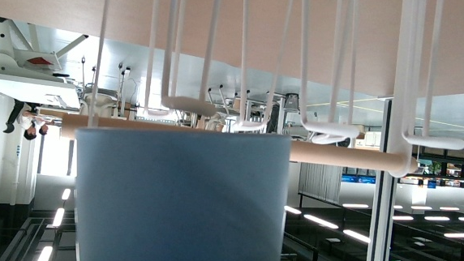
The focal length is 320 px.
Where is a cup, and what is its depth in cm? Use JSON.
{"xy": [182, 224], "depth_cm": 8.7}
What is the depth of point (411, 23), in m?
0.242
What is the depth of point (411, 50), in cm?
23.9
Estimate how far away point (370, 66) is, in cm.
58.4
